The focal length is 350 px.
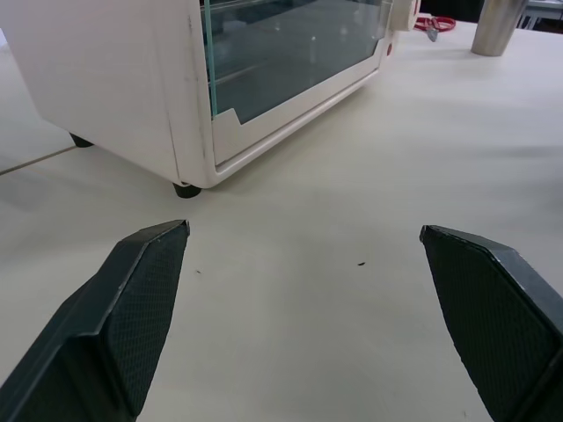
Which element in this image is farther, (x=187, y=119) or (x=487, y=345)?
(x=187, y=119)

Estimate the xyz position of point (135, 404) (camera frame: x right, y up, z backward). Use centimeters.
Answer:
(-2.8, -3.7, -6.5)

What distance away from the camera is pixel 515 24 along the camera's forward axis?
1.585ft

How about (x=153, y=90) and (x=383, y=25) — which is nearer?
(x=153, y=90)

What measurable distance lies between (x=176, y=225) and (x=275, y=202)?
5.79 inches

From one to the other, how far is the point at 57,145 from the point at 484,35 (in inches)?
22.72

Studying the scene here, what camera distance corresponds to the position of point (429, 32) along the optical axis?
609 millimetres

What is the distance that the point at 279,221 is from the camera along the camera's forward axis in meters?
0.219

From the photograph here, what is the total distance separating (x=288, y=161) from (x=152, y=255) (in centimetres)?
21.2

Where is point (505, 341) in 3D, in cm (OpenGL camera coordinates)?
(4.3, -2.5, -6.6)

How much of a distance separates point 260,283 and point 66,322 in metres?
0.123

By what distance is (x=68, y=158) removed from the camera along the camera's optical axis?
0.267m

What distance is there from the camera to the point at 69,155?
0.271 metres

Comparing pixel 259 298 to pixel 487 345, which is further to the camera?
pixel 259 298

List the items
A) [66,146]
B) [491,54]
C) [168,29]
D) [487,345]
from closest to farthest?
[487,345]
[168,29]
[66,146]
[491,54]

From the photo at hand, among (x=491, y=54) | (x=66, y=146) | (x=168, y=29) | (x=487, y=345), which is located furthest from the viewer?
(x=491, y=54)

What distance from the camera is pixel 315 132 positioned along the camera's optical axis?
0.316 metres

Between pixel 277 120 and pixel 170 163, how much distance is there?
0.082 meters

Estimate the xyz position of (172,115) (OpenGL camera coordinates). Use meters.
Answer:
(-0.060, 0.053, -0.189)

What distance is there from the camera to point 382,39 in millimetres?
353

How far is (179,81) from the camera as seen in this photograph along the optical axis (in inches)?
6.80

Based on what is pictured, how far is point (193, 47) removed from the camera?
6.30 inches

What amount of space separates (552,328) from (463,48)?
630 mm
